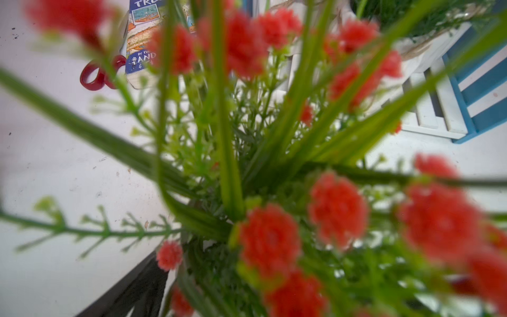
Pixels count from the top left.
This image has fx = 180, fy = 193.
vertical offset of the book from the tool axis in the gripper's own frame? Use a full sentence. In the wrist camera image, the vertical offset of the book from the gripper's pointing line is 15.1 cm up.
How far must I translate sideways so my jaws align with the book? Use a full sentence. The lateral offset of the book from the gripper fingertips is 16.5 cm left.
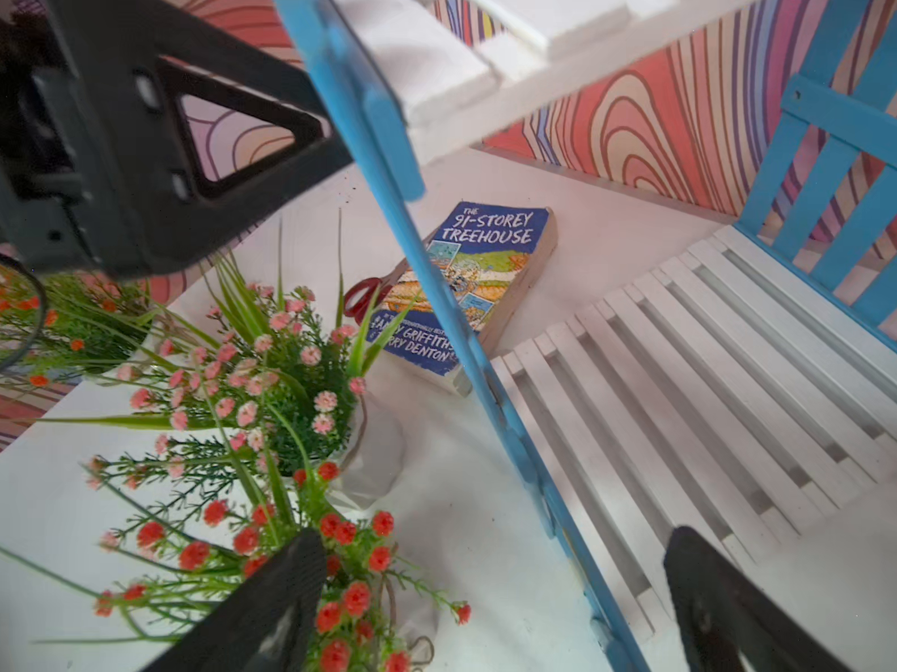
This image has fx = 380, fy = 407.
How far must I translate sideways so my jaws align with the book? Use a full sentence. The lateral offset of the book from the gripper fingertips is 1.0 cm left.
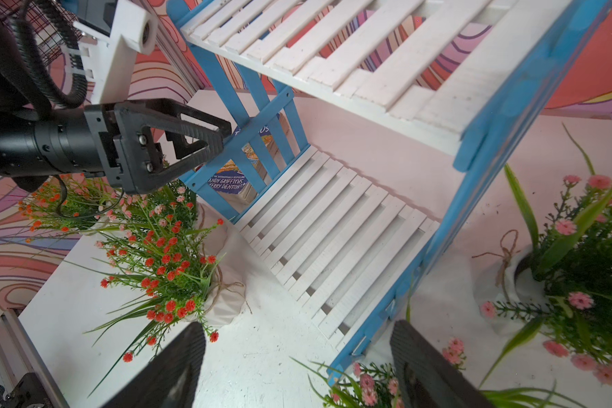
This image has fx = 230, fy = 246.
How far must I translate sideways so my jaws align with the rack at column 348, row 247? Use a full sentence. The lateral offset of the rack at column 348, row 247 from the gripper fingertips is 7.3 cm right.
